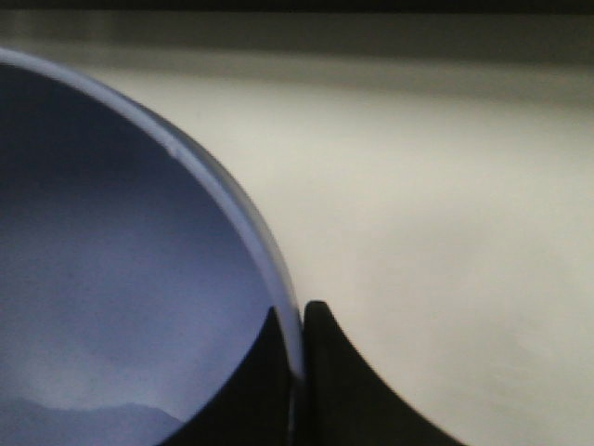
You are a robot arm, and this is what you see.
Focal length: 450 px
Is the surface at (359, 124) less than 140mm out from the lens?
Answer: no
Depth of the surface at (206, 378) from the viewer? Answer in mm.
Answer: 142mm
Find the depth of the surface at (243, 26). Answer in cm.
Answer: 37.0cm
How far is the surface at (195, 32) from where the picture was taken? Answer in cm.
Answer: 39.3cm
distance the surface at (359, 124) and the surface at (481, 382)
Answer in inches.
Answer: 8.9in
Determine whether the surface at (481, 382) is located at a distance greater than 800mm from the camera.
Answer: no
